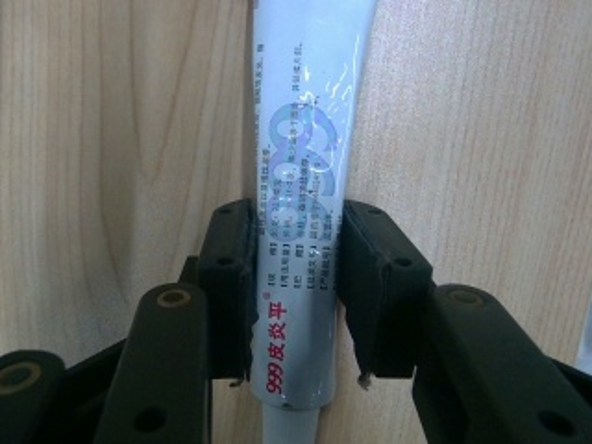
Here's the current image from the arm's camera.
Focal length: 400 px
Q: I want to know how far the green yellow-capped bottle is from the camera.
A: I'd need a view that shows the green yellow-capped bottle, and this one doesn't.
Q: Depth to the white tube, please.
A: ~3.3 inches
